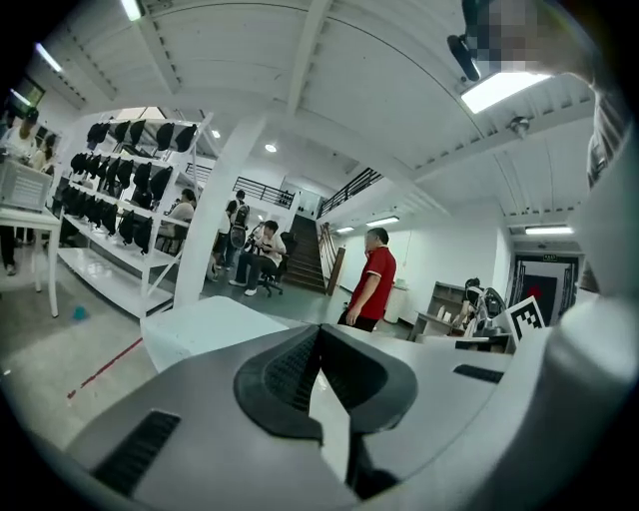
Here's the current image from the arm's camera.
From this vantage point, how far off is the spot at (x=291, y=310) in metres? Tell me briefly. Maybe 2.09 metres.
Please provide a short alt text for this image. Fisheye view of people in a bright workshop
What depth does the camera see the point at (x=204, y=328) at in metres? Tell me briefly. Somewhere near 0.50 metres.
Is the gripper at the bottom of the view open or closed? It appears closed, with its tips together
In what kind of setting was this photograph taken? It was taken in a large indoor workspace with white walls, shelving and a staircase.
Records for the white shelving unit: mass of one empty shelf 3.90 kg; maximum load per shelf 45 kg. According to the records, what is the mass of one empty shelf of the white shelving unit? The mass of one empty shelf is 3.90 kg.
Based on this photo, what's the distance between the spot at (x=291, y=310) and the spot at (x=205, y=154) in metres? Tell me briefly. 2.36 metres
